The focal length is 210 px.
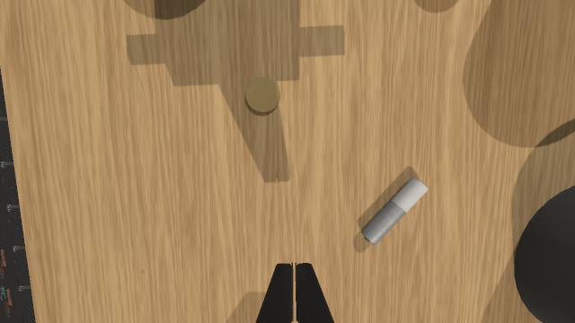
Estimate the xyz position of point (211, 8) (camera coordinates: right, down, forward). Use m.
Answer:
(-0.042, -0.084, 0.117)

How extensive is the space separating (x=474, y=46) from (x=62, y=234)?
265 mm

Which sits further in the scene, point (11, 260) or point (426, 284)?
point (11, 260)

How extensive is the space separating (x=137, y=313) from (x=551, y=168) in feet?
0.885

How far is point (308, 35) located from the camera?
0.392ft

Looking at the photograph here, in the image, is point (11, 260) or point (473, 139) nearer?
point (473, 139)

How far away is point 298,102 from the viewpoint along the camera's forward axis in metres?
0.123

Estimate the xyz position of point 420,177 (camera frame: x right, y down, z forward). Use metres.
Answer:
(0.080, 0.009, 0.129)

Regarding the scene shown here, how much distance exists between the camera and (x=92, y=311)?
0.133 meters

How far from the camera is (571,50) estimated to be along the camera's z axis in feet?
0.404

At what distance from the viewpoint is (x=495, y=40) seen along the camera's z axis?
4.79 inches

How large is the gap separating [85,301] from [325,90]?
194mm

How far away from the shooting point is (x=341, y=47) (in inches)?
4.74

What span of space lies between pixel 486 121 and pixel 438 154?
34 mm

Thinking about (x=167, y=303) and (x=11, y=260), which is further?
(x=11, y=260)

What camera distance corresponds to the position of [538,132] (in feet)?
0.418

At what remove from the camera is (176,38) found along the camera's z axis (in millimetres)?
118
